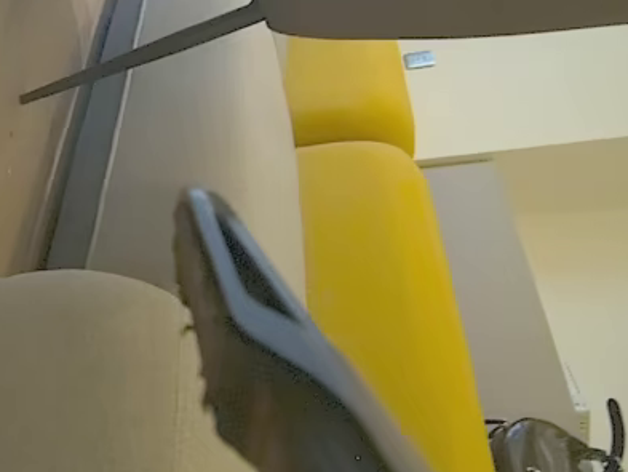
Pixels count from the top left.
Find the difference in distance from the camera, the spot at pixel [441, 98] versus the spot at pixel [552, 456]. No need to be exact.
Answer: 0.8 meters.
how far the spot at pixel [31, 172] from the spot at pixel [221, 0]
No need to be exact.
Answer: 0.6 meters.
Depth reading at the spot at pixel [31, 172]? No need to be exact.
Answer: 1.2 meters.
What depth does the camera see the spot at pixel [221, 0] at? No need to be exact.
Answer: 1.6 meters.
